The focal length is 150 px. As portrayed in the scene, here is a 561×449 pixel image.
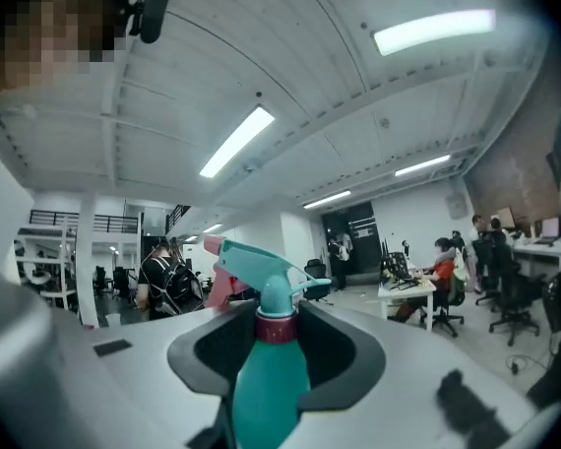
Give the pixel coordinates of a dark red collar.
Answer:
(278, 328)

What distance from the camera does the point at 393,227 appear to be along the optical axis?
3.91 meters

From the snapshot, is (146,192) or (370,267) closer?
(146,192)

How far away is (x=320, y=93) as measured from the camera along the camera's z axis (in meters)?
1.31

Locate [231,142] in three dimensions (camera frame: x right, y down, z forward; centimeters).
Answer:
(-49.8, -85.2, 139.1)

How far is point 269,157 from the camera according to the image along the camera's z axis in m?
2.15

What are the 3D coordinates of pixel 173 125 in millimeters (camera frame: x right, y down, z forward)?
(-1249, -1180, 1347)

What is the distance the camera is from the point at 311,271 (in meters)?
3.40

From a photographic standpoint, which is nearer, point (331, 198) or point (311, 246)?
point (331, 198)

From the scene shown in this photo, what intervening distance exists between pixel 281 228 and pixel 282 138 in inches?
82.23

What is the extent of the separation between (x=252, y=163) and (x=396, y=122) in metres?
2.36

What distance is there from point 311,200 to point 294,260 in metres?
1.67

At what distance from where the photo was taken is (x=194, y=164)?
214.4 centimetres

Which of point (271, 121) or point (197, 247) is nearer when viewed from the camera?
point (271, 121)

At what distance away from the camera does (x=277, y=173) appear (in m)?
2.87

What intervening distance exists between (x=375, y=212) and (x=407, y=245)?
1451mm

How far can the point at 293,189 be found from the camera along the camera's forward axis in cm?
370.0

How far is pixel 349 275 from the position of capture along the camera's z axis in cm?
466.5
